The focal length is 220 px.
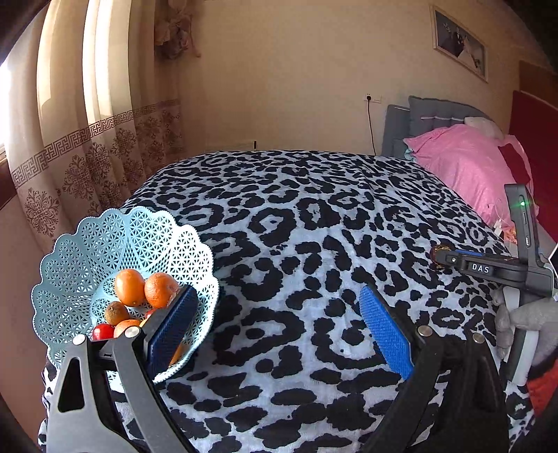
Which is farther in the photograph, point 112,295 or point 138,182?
point 138,182

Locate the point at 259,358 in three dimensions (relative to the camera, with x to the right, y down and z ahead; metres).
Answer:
(-0.016, 0.116, 0.167)

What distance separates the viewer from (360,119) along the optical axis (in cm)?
151.7

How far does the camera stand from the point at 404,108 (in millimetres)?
1391

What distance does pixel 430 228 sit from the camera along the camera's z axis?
312 millimetres

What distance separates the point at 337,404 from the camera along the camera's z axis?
0.128 metres

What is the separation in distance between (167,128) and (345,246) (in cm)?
157.2

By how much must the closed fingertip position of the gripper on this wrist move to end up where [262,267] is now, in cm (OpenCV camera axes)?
(-1.8, 1.1, 12.1)

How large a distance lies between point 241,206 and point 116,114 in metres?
0.827

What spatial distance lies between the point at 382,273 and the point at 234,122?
1.588 meters

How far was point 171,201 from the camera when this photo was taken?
343 mm

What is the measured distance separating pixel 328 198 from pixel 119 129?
928 mm

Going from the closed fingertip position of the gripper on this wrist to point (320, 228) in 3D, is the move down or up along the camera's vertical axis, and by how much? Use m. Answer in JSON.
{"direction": "up", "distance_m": 0.035}

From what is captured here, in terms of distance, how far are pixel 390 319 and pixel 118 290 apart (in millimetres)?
233

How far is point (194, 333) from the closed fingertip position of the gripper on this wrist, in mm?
91

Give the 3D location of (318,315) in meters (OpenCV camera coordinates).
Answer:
(0.042, 0.088, 0.204)

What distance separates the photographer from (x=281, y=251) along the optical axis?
27.4 centimetres

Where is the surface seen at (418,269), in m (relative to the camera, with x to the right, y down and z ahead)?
(0.196, 0.056, 0.247)

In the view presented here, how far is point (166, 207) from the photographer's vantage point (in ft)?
1.076

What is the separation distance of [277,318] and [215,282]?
7.1cm

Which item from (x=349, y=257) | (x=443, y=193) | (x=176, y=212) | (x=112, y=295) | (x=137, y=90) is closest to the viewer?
(x=112, y=295)

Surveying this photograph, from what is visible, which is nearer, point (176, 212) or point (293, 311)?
point (293, 311)

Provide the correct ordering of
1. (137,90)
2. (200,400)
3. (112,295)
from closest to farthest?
(200,400) < (112,295) < (137,90)

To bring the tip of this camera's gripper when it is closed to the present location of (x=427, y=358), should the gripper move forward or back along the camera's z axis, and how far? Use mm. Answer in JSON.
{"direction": "back", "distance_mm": 80}

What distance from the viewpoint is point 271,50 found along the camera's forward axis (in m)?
1.174

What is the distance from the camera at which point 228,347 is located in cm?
17.4
